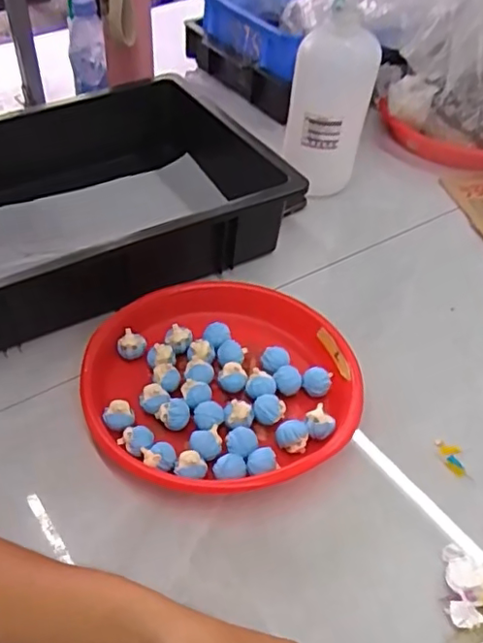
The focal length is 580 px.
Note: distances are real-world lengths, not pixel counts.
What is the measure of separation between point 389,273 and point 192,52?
56.7 cm

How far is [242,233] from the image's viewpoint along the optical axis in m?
0.656

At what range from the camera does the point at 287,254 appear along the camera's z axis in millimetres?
732

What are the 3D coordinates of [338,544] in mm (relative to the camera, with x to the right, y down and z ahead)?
(79, 182, 458)

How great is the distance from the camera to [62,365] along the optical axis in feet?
1.856

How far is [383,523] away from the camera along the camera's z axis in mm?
474

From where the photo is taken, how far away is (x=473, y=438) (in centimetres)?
54.4

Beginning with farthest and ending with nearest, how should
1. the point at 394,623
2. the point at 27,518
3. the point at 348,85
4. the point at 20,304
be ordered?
1. the point at 348,85
2. the point at 20,304
3. the point at 27,518
4. the point at 394,623

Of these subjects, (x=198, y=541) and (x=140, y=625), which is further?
(x=198, y=541)

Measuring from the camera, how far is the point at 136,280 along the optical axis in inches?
25.78

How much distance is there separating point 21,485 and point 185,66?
2.680 ft

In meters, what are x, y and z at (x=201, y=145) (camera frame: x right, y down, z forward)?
(-0.059, -0.223, 0.826)

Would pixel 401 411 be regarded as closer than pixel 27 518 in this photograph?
No

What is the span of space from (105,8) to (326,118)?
1.072ft

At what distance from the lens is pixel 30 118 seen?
2.439 ft

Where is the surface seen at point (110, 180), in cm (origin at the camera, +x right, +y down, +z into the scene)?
(-17.6, -17.7, 79.2)

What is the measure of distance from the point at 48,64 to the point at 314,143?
0.607 metres

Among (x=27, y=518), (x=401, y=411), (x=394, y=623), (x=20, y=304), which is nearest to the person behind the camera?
(x=394, y=623)

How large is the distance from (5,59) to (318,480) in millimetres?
968

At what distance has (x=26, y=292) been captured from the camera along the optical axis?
62.2 cm

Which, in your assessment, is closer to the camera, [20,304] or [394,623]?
[394,623]

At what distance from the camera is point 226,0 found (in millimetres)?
991

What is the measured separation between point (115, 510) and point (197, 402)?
12.3 centimetres
